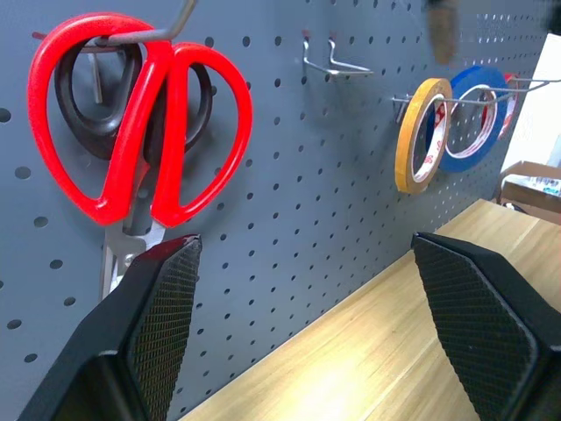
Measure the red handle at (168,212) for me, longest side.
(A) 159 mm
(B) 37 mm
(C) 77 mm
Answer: (C) 77 mm
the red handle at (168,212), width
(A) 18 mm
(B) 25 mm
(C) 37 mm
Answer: (C) 37 mm
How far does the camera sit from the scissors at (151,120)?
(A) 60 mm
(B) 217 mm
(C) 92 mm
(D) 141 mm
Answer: (D) 141 mm
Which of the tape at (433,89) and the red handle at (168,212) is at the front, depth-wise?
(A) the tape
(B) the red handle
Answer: (B) the red handle
